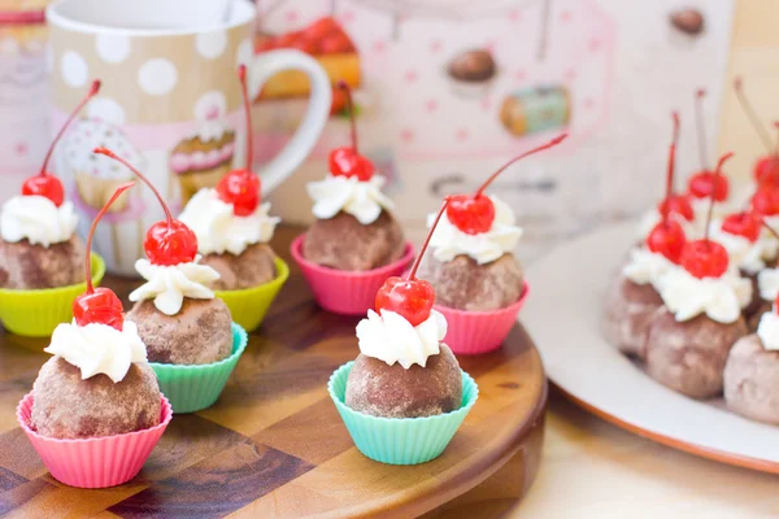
Could you tell me how long the chocolate truffle located at (94, 401) is in the real world? ~4.5 centimeters.
Please determine how far apart the pink silicone cupcake liner located at (94, 452) and the chocolate dessert in background located at (185, 331) are. ~7.4 centimeters.
How far is the truffle in teal liner located at (400, 428) from where the picture was taken? ~61.9 centimeters.
how long is the thing, the chocolate dessert in background located at (185, 331) ~4.0 centimeters.
How long is the maraschino cherry located at (242, 178) from one end to the other? ~6.4 centimeters.
